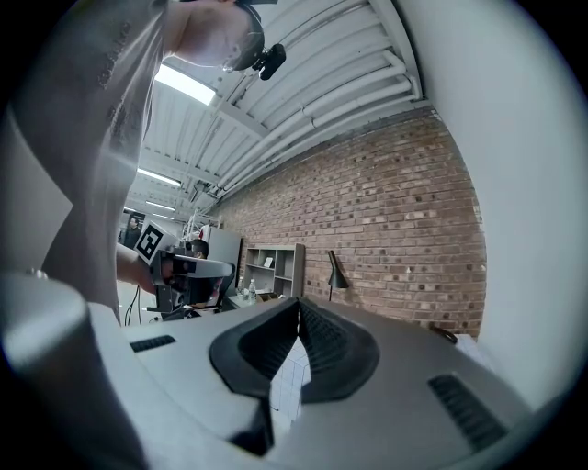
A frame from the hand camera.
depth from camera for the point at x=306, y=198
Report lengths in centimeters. about 149.3 centimeters
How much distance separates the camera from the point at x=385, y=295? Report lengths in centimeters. about 79.5 centimeters
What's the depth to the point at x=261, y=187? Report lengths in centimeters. about 226.0 centimeters
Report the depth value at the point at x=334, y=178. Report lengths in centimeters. about 129.1 centimeters
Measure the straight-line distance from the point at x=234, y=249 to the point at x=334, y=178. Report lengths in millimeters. about 1790 millimeters
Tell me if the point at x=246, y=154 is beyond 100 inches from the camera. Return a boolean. false
